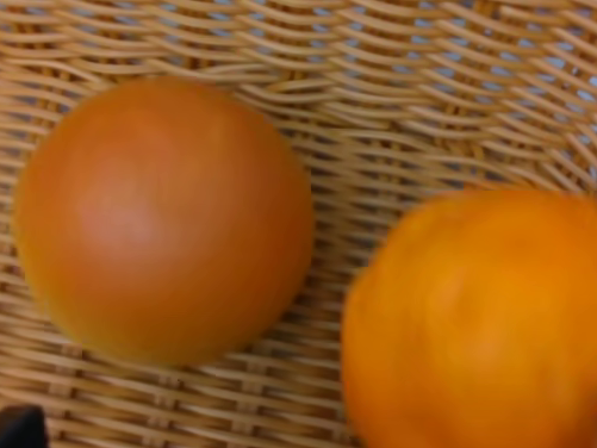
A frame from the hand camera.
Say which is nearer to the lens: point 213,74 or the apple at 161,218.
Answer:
apple at 161,218
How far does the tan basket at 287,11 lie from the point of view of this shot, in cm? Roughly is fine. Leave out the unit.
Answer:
19
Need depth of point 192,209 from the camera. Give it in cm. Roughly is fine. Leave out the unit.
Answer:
15
